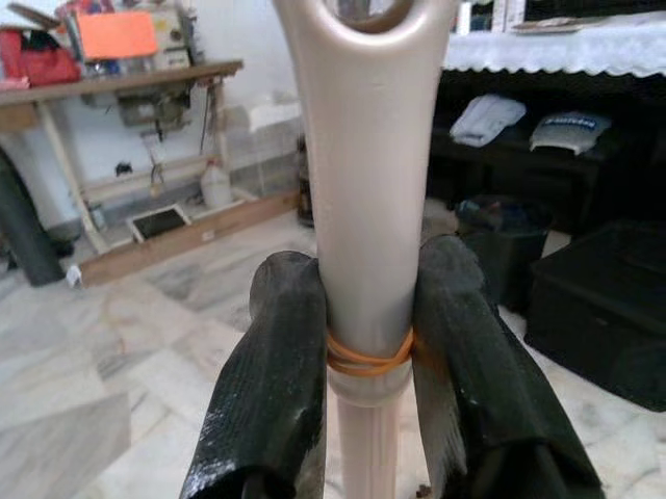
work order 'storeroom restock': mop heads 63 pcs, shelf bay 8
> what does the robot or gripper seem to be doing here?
gripping a pole by its handle
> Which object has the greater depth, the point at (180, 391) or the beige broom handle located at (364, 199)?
point at (180, 391)
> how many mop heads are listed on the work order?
63 pcs
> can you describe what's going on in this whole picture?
two black gripper fingers are closed around a pale upright pole with an orange band on it. behind it is a room with a marble-look tiled floor and a wooden-topped table on the left. on the right there are dark containers and a surface covered with a white scalloped cloth.
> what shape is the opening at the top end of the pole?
it's a rounded, oval-looking hole.
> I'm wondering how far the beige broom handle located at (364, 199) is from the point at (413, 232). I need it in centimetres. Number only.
1.3
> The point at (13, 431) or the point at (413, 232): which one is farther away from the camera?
point at (13, 431)
